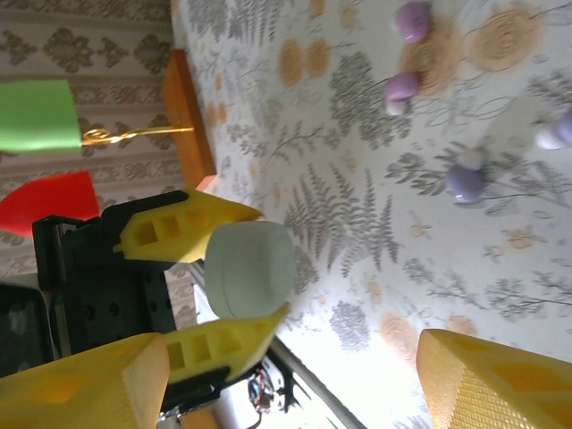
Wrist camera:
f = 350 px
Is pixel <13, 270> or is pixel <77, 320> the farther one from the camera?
Between pixel <13, 270> and pixel <77, 320>, the object deeper in the scene is pixel <13, 270>.
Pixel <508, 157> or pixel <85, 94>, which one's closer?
Of pixel <85, 94> and pixel <508, 157>, nearest the camera position is pixel <508, 157>.
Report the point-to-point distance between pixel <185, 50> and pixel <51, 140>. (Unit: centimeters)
distance from pixel <185, 50> to pixel <51, 140> is roughly 26.3 centimeters
